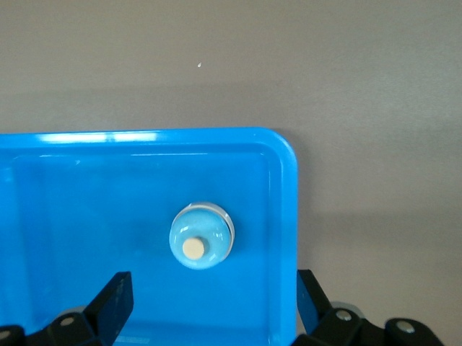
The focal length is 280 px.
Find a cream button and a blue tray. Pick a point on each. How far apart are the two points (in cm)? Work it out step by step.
Cream button: pixel (193, 245), depth: about 24.6 cm
Blue tray: pixel (92, 200), depth: about 29.9 cm
Difference across the image: about 12.1 cm
Depth difference = 29.9 - 24.6 = 5.3 cm
Distance = sqrt(difference across the image^2 + depth difference^2) = sqrt(12.1^2 + 5.3^2) = 13.2 cm
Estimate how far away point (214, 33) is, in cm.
26.0
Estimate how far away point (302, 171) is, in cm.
27.0
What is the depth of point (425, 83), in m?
0.245
